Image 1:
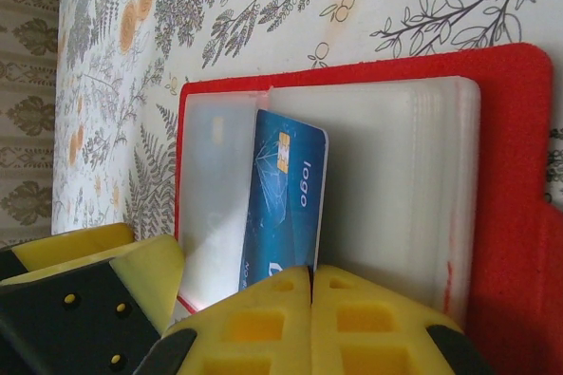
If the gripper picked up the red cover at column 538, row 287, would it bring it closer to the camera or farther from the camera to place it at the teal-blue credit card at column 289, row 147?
farther
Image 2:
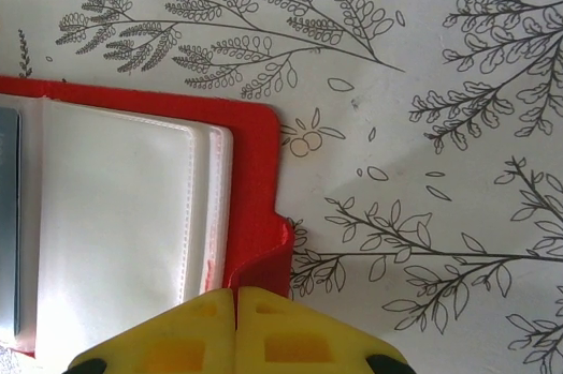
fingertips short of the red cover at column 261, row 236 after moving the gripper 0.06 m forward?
No.
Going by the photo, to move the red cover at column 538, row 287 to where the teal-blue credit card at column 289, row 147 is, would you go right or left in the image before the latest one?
left
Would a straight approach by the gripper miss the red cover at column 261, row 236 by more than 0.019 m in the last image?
No.
